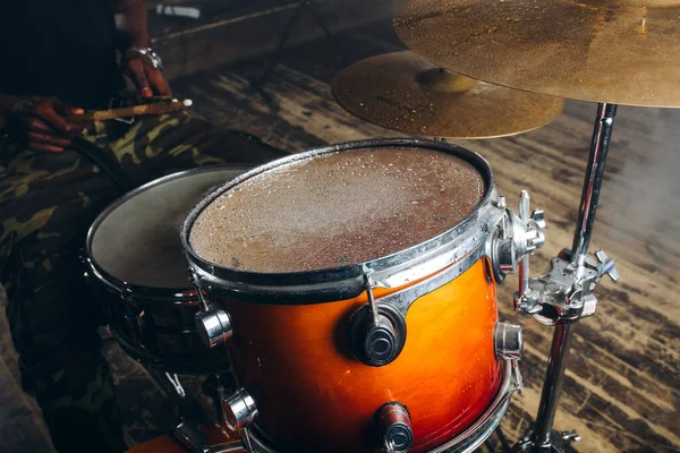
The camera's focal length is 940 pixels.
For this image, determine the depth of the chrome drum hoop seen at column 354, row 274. 34.5in
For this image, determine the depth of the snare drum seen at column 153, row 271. 44.7in
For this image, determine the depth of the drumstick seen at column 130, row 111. 51.3in
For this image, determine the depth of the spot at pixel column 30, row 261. 48.0in
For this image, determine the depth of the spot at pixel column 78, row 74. 59.2in
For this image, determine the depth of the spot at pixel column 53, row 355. 48.0in
